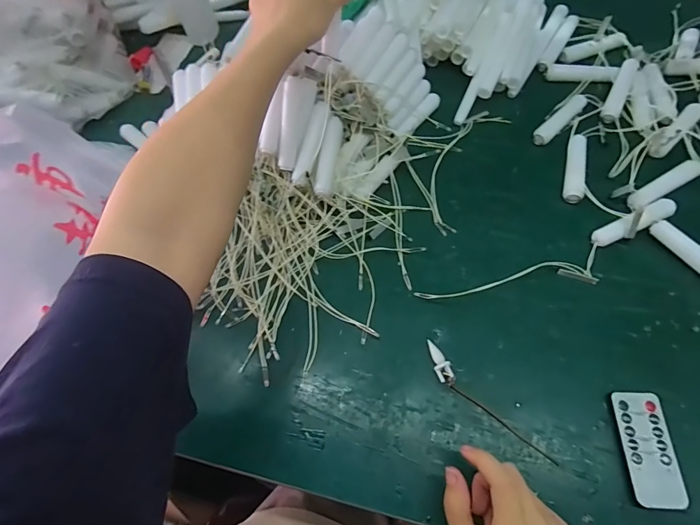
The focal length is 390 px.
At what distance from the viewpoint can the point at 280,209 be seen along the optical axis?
0.412 m

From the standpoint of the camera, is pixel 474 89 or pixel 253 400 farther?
pixel 474 89

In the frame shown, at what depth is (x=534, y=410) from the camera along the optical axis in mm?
338

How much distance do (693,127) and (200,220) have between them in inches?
21.93

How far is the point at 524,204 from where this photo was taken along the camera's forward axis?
43.2cm

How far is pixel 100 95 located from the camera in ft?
1.748

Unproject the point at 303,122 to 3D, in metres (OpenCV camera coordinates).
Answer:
(-0.048, -0.146, 0.413)

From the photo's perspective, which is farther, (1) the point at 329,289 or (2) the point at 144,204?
(1) the point at 329,289

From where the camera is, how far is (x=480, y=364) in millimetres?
359

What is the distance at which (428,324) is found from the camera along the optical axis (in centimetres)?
37.8

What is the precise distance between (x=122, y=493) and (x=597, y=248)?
1.430 feet

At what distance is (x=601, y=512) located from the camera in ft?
0.992

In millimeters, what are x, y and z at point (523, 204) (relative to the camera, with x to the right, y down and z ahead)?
(192, -64, 433)

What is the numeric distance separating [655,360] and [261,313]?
0.366 metres

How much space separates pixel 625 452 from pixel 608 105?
0.392m

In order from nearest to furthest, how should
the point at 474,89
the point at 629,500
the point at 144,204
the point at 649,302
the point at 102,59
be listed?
the point at 144,204 → the point at 629,500 → the point at 649,302 → the point at 474,89 → the point at 102,59

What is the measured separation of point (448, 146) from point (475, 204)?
7.7 cm

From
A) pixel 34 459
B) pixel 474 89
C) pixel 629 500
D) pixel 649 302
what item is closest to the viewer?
pixel 34 459

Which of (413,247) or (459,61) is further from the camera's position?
(459,61)

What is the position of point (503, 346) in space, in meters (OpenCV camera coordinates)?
(0.142, 0.078, 0.363)

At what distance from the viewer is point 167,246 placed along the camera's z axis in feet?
0.746

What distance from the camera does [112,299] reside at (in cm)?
20.3

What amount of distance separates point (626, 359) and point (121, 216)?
41.4 cm
